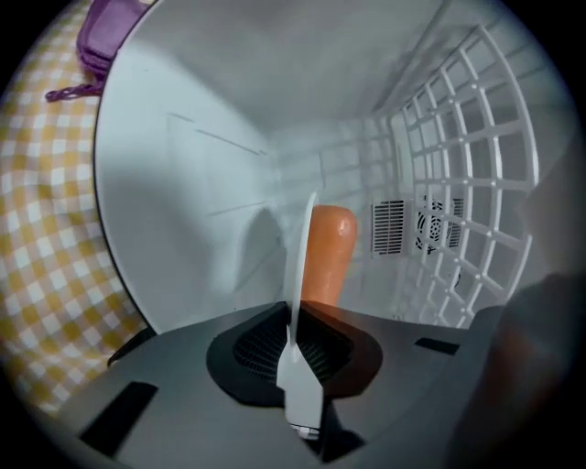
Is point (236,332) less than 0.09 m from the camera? yes
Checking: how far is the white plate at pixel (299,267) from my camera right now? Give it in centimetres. 9.5 cm
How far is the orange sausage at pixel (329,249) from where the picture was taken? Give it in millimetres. 107 mm
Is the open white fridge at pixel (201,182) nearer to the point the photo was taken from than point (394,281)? yes
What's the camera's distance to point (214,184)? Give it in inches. 3.9 in
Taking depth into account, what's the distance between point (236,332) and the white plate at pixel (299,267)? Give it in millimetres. 56 mm
